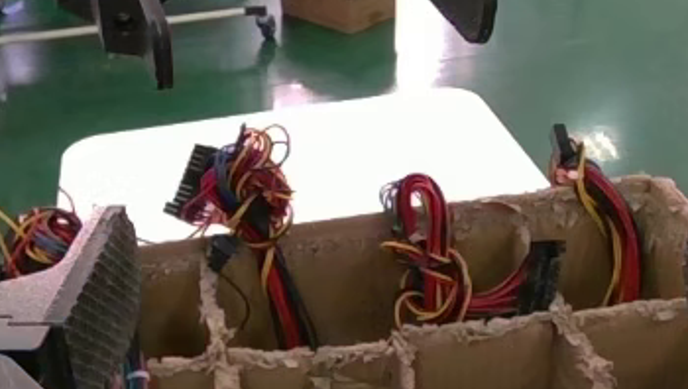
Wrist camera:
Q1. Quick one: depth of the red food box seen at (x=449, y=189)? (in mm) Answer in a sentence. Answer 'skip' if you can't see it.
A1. skip

Q2. Point to any box. Answer 'skip' if you can't see it.
A2. (x=354, y=4)

